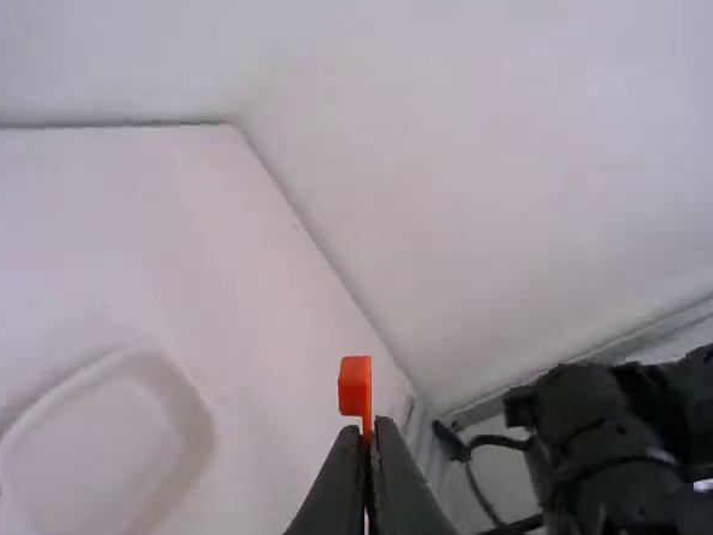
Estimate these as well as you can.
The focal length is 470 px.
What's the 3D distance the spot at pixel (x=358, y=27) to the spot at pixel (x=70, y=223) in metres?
0.618 metres
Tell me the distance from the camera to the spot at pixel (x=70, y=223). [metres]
0.511 metres
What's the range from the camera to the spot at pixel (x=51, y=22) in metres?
0.438 metres
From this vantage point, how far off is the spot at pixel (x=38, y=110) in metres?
0.539 metres
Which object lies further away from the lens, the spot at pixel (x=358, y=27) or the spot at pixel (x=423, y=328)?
the spot at pixel (x=423, y=328)
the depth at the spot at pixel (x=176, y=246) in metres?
0.633 metres
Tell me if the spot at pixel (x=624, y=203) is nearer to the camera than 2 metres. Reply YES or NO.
YES
